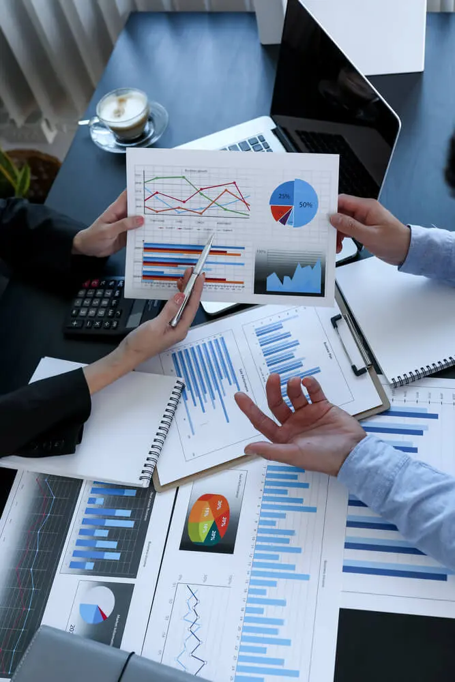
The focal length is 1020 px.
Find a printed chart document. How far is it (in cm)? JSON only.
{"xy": [249, 373], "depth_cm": 131.7}
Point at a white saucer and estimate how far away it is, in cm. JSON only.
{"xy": [141, 141], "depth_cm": 154.4}
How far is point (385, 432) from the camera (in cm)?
126.0
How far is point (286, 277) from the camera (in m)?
1.282
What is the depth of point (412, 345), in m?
1.295
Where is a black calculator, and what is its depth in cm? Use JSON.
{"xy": [107, 310], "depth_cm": 137.6}
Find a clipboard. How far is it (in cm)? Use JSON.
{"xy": [357, 368], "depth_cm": 129.4}
